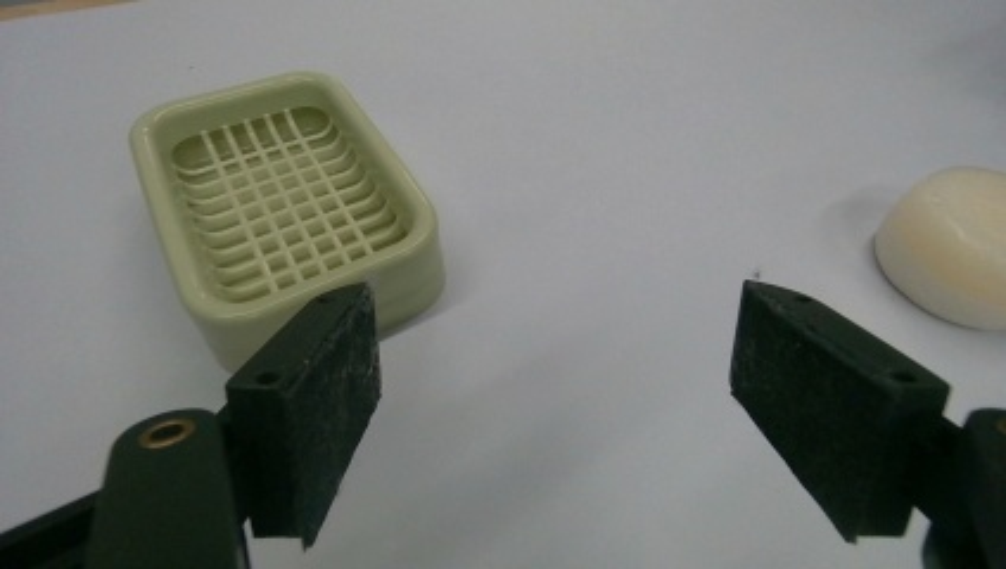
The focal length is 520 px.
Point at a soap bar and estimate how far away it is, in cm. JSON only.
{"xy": [957, 243], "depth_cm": 18.9}
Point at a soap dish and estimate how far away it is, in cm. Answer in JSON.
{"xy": [285, 219], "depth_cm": 20.0}
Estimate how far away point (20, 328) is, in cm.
17.9
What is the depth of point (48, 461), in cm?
15.3
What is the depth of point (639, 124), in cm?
27.5
